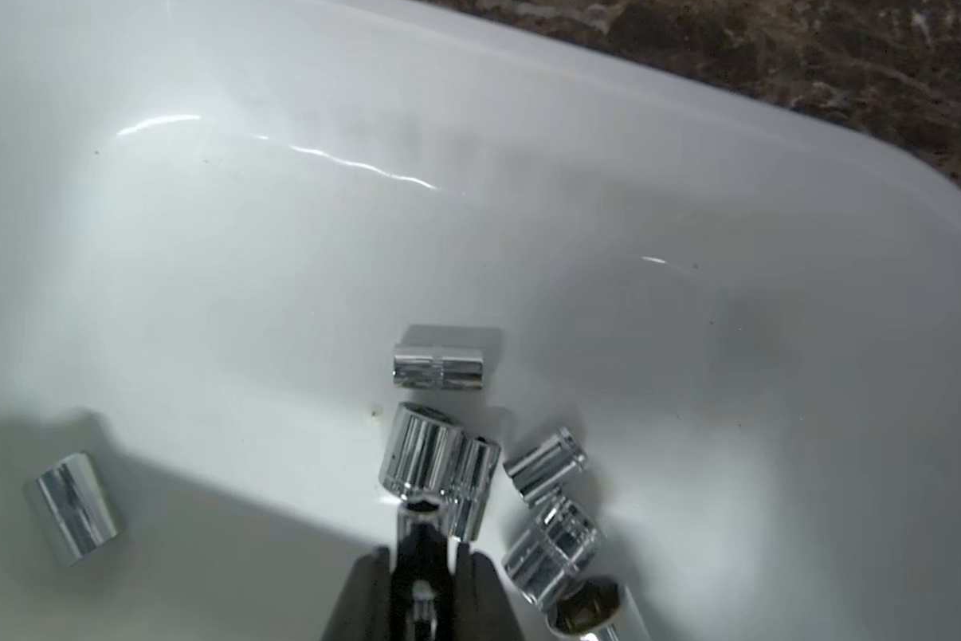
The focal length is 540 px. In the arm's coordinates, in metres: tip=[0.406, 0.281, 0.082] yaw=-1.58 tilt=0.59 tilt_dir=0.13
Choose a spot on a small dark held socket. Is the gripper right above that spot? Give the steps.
Small dark held socket: at (417, 522)
Going straight down, the gripper lands at: (418, 571)
Offset right in the image ≈ 0.000 m
Offset up in the image ≈ 0.007 m
Image right, in the arm's axes = (cos(yaw), sin(yaw)) = (cos(-1.58), sin(-1.58)) = (-0.009, -1.000)
Image up, in the arm's axes = (-sin(yaw), cos(yaw)) = (1.000, -0.009)
Move = offset right · image right + offset up · image up = 0.000 · (-0.009, -1.000) + 0.007 · (1.000, -0.009) = (0.007, 0.000) m
New position = tip + move = (0.406, 0.281) + (0.007, 0.000) = (0.413, 0.281) m
Length of the move = √(0.007² + 0.000²) = 0.007 m
Lined up (within 0.02 m)? 0.007 < 0.02, so yes
